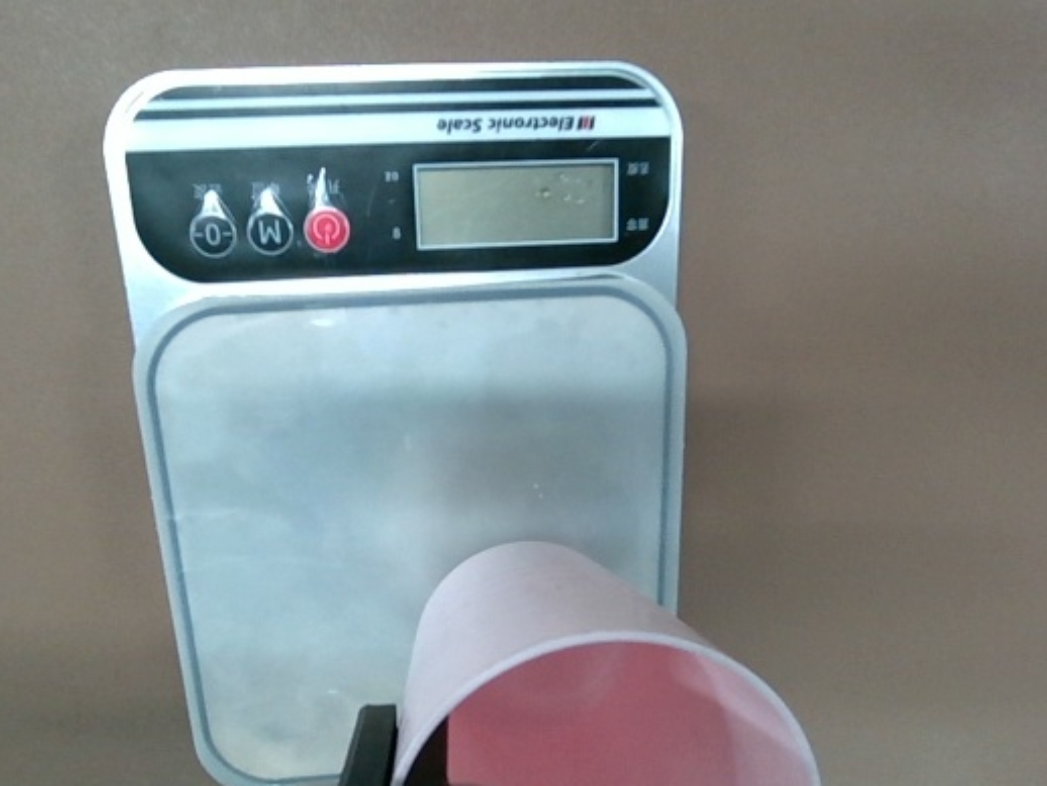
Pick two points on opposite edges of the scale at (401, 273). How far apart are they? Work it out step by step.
Physical size ≈ 14.2 cm
Edge pixels: (141, 433), (681, 418)
Apparent size = √((681 − 141)² + (433 − 418)²) = 540 px
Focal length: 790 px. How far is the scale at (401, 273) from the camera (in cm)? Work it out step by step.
Distance from the camera = focal length × physical size / apparent size = 790 × 14.2 / 540 = 20.8 cm
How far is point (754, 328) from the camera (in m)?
0.242
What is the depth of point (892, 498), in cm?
26.4
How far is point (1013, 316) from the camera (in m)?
0.250
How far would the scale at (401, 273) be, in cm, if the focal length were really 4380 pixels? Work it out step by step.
Distance from the camera = focal length × physical size / apparent size = 4380 × 14.2 / 540 = 115.2 cm
